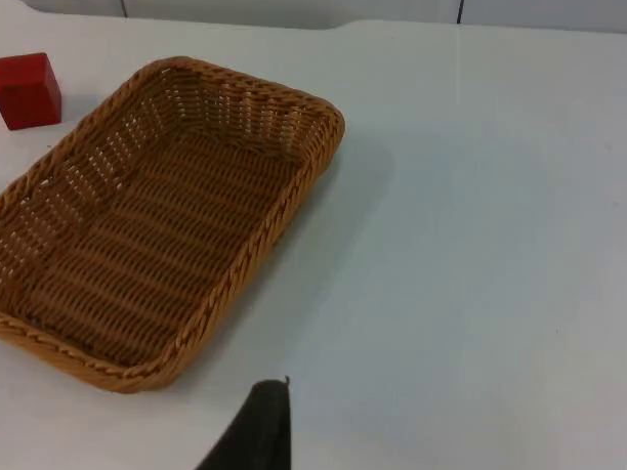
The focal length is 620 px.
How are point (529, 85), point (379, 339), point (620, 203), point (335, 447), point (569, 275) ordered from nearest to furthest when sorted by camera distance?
point (335, 447)
point (379, 339)
point (569, 275)
point (620, 203)
point (529, 85)

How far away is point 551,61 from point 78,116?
1.622ft

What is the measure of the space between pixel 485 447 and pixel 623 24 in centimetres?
54.5

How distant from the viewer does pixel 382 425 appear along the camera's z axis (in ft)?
1.336

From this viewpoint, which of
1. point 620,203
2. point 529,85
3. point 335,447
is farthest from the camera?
point 529,85

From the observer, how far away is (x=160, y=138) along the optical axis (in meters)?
0.572

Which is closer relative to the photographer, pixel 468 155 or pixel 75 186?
pixel 75 186

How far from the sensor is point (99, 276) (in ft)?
1.564

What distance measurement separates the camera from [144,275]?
0.478 meters

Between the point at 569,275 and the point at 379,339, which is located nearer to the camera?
the point at 379,339

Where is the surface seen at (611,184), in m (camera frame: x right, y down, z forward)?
(0.262, -0.044, 0.556)

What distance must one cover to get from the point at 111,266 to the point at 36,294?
0.183 feet

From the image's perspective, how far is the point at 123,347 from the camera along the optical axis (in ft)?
1.428

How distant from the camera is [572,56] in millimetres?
687

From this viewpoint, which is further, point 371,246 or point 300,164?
point 300,164

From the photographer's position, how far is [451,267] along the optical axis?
49.4 cm

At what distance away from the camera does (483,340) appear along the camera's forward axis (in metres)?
0.450

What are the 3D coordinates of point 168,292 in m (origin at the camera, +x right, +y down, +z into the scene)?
(-0.108, 0.043, 0.467)

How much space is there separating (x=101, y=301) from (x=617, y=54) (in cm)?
59.1

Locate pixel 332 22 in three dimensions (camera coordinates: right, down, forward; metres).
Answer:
(0.022, -0.251, 0.748)

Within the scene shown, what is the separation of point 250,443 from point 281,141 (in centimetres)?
48.1

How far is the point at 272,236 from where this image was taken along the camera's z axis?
43.8 cm

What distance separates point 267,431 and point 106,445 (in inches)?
13.68
